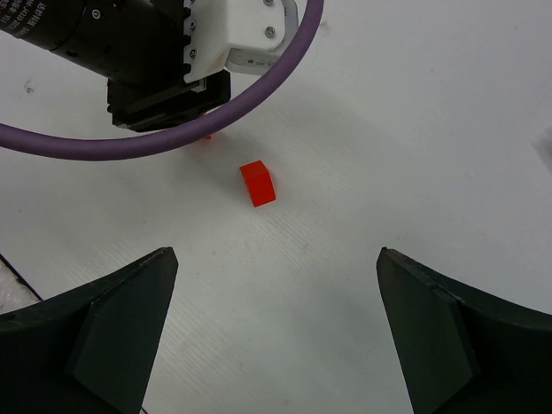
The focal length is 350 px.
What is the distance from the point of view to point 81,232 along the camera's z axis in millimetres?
357

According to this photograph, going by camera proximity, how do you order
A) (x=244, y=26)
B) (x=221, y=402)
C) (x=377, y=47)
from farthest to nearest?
(x=377, y=47) → (x=221, y=402) → (x=244, y=26)

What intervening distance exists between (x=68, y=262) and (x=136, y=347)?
0.294 metres

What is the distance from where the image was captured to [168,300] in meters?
0.137

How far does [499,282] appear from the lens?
357 mm

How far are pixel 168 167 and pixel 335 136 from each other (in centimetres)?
18.7

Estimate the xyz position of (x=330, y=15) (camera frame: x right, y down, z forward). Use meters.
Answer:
(0.067, -0.238, 0.431)

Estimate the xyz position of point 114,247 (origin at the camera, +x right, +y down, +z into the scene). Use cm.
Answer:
(-16.5, 4.2, 35.4)

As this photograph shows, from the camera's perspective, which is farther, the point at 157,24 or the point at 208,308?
the point at 208,308

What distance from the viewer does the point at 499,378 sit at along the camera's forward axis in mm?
66

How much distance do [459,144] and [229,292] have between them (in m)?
0.301

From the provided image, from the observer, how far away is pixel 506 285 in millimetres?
356

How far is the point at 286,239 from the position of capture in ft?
1.185

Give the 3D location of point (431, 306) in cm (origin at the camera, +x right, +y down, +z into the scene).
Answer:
(4.3, 2.7, 9.5)

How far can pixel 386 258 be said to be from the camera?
5.36 inches

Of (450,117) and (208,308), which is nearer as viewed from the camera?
(208,308)

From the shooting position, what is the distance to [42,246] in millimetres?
353

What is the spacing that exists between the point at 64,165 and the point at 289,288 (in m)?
0.275

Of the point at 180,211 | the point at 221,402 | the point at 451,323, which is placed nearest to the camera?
the point at 451,323

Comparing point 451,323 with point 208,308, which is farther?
point 208,308

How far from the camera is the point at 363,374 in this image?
33.2 cm

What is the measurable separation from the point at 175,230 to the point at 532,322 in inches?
13.01

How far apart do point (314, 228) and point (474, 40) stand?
31.3 centimetres
